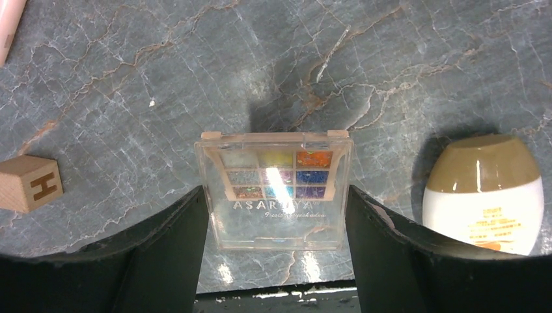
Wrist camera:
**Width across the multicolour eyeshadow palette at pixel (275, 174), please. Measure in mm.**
Around 69 mm

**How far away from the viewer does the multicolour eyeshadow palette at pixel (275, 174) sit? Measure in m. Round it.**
Around 0.13 m

